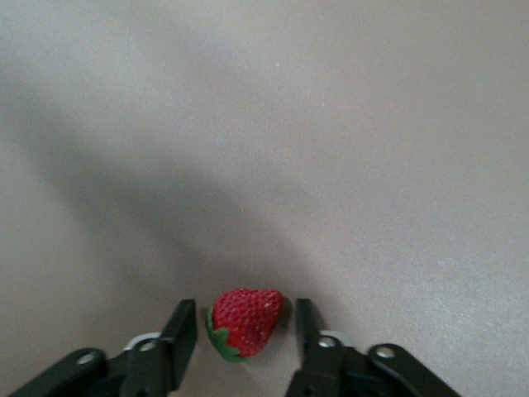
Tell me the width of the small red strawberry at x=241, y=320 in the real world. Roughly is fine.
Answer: 3cm
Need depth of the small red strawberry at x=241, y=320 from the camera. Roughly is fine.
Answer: 14cm
